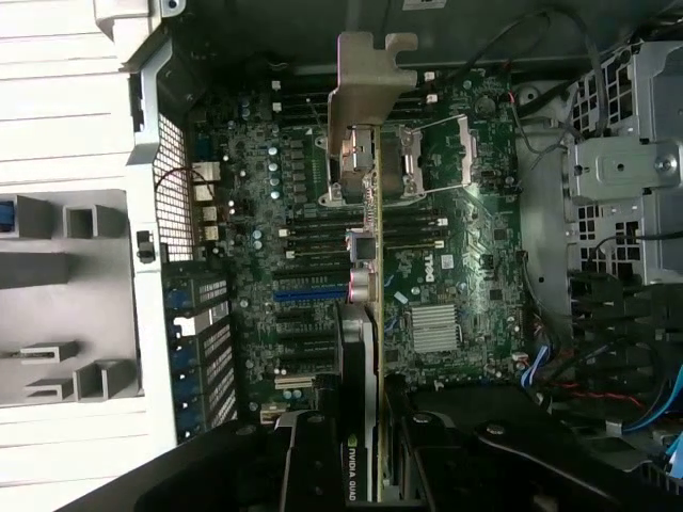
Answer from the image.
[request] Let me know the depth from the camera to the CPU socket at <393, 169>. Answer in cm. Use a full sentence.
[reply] Along the camera's viewing axis, the CPU socket at <393, 169> is 40.3 centimeters out.
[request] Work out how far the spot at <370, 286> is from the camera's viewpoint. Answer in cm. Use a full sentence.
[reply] Measured from the camera, the spot at <370, 286> is 15.5 centimeters away.
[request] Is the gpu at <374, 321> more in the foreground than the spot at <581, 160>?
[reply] Yes.
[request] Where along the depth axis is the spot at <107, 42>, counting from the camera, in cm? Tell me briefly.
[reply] The spot at <107, 42> sits 41.2 centimeters from the camera.
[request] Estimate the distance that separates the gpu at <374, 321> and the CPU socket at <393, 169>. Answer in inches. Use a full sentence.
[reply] The CPU socket at <393, 169> lies at a distance from the gpu at <374, 321> of about 10.9 inches.
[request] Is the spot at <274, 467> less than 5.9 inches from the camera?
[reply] Yes.
